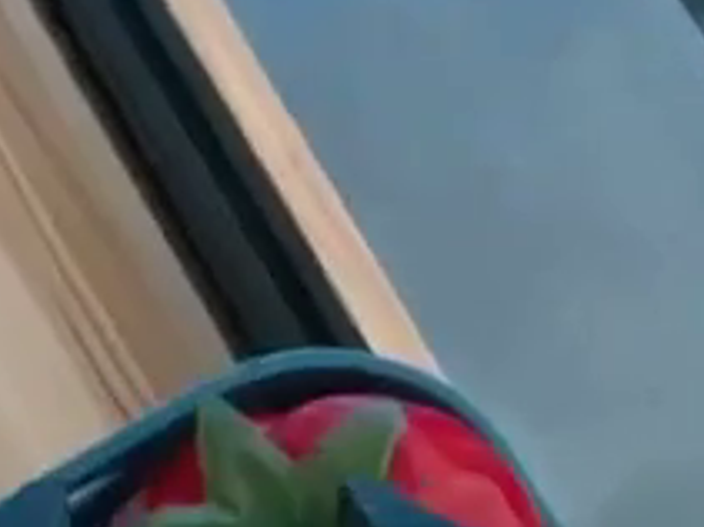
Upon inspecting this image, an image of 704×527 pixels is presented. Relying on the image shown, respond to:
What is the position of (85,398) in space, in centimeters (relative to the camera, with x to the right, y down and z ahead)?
(-5.6, 2.8, 22.3)

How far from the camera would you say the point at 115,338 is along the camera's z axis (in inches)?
9.08

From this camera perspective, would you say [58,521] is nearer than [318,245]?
Yes

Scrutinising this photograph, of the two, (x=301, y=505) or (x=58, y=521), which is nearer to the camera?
(x=58, y=521)

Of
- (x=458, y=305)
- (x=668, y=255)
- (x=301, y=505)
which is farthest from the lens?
(x=668, y=255)

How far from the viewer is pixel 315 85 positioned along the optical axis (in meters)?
1.42

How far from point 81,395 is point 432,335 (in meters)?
1.15

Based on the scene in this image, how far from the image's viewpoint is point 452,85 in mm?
1517

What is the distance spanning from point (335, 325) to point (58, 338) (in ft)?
0.19

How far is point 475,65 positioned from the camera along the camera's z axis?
1.55 m

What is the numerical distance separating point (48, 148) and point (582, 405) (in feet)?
4.15

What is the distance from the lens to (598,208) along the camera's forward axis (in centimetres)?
156.2

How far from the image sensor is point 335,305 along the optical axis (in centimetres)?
23.5

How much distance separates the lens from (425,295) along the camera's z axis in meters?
1.38

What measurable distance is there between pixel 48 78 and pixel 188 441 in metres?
0.13

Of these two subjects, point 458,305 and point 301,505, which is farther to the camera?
point 458,305

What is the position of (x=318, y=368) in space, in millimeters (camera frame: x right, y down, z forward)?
(-5, 15, 158)

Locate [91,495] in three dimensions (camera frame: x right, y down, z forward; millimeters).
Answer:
(-35, 31, 140)

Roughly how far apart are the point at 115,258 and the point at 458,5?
1.39 m

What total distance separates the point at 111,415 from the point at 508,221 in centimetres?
128.3

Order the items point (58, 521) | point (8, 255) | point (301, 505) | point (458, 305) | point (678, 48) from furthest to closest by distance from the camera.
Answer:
point (678, 48) → point (458, 305) → point (8, 255) → point (301, 505) → point (58, 521)

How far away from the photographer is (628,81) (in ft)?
5.47

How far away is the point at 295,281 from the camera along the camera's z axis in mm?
235
